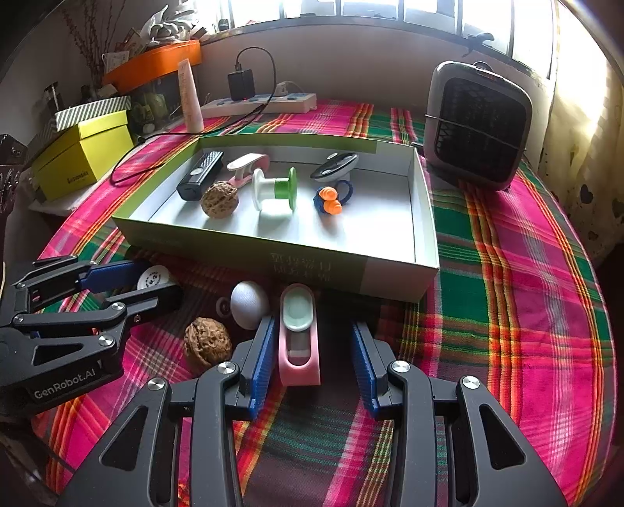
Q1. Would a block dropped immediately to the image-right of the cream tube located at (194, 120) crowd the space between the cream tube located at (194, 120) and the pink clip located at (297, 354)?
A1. yes

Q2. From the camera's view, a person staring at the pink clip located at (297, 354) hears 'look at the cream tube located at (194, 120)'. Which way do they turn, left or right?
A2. left

